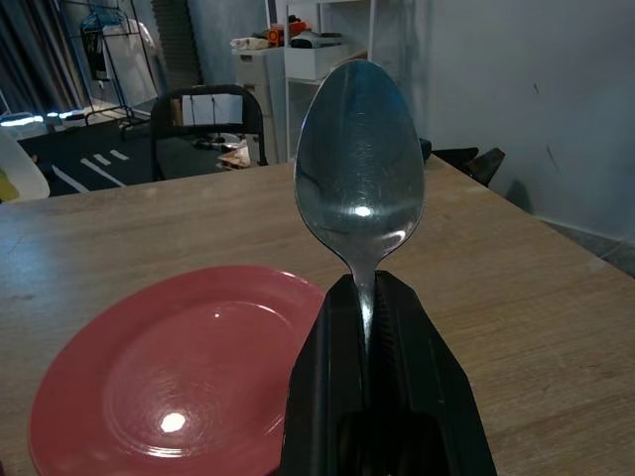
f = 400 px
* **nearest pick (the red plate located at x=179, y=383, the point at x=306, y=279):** red plate located at x=179, y=383
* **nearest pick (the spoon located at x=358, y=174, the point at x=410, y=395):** point at x=410, y=395
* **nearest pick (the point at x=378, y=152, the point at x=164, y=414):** point at x=378, y=152
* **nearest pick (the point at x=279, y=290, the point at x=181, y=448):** point at x=181, y=448
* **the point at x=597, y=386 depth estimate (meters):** 0.259
